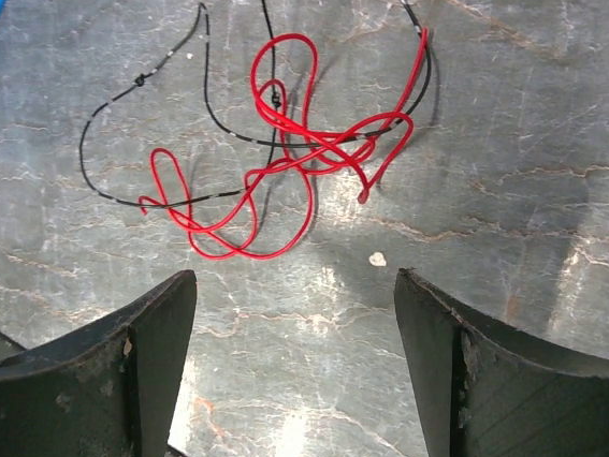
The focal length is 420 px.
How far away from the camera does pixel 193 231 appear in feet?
0.697

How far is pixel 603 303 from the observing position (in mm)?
144

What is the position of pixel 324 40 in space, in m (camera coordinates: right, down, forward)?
(0.008, -0.079, 0.176)

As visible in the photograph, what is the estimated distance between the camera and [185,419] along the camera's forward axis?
0.237 meters

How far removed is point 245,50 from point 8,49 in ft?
0.609

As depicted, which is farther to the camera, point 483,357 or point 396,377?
point 396,377

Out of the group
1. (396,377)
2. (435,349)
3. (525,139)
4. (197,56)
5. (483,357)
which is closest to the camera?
(483,357)

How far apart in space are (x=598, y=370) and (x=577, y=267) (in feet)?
0.319

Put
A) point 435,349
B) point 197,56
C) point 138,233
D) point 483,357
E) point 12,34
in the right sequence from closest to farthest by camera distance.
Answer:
point 483,357 → point 435,349 → point 197,56 → point 138,233 → point 12,34

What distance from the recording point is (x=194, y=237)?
218mm

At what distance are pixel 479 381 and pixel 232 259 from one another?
0.478 feet

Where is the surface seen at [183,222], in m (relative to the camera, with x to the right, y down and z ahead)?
(-0.064, -0.003, 0.221)

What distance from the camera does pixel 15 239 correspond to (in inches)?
11.39

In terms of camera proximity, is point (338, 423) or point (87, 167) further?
point (87, 167)

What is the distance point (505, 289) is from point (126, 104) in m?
0.209

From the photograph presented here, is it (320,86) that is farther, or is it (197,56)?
(197,56)

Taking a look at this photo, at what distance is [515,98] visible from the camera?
149 millimetres

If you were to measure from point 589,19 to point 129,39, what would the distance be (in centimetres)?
20.8

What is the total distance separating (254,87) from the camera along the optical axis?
7.36 inches

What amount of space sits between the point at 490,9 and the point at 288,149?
3.70 inches

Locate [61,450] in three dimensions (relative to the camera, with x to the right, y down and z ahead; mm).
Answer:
(-39, 35, 65)

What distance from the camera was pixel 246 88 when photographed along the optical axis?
195 millimetres

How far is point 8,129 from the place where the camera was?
0.279 meters
